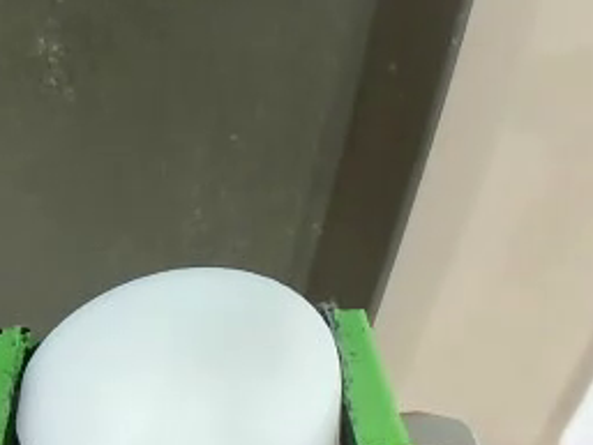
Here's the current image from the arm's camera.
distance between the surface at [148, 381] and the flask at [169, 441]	1 cm
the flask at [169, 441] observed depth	12 cm
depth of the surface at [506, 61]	26 cm
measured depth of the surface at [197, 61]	24 cm
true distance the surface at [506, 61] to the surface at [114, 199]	14 cm
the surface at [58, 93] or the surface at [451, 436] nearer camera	the surface at [451, 436]
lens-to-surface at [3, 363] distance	13 cm
